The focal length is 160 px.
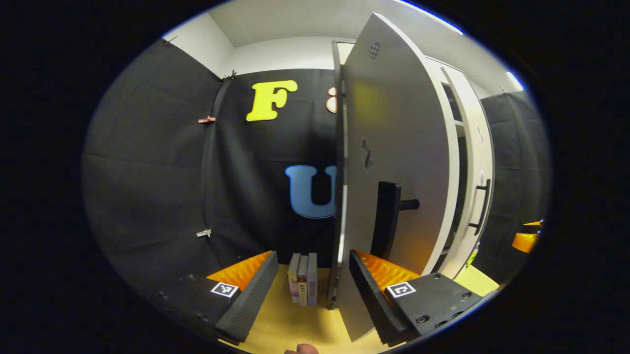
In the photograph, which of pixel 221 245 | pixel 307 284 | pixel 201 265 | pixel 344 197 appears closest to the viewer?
pixel 344 197

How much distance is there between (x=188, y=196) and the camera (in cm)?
58.7

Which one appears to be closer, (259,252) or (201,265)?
(201,265)

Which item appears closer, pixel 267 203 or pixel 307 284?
pixel 307 284

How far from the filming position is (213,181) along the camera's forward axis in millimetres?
735

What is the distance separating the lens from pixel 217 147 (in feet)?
2.453

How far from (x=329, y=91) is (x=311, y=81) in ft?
0.466

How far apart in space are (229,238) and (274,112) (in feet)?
2.819

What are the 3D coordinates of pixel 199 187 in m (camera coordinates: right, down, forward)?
(-0.609, 0.051, 0.669)

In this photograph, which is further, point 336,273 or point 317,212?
point 317,212

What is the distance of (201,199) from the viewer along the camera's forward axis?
2.211ft

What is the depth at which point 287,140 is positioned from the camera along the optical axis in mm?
825

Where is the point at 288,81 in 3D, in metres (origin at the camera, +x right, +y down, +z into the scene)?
(-0.165, -0.694, 0.808)

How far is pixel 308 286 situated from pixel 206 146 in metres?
0.917

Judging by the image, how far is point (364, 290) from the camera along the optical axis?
7.9cm

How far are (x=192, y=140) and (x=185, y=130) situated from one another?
0.263 ft

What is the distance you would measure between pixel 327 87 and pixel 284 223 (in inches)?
37.57

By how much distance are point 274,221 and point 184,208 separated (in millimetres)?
500

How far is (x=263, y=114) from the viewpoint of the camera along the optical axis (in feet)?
2.631

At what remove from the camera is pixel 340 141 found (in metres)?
0.341

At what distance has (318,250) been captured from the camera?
0.847m

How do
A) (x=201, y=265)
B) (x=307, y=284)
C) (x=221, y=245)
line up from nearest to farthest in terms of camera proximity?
(x=307, y=284) < (x=201, y=265) < (x=221, y=245)

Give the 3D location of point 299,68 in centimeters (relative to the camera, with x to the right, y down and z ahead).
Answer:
(-9.9, -83.9, 80.0)
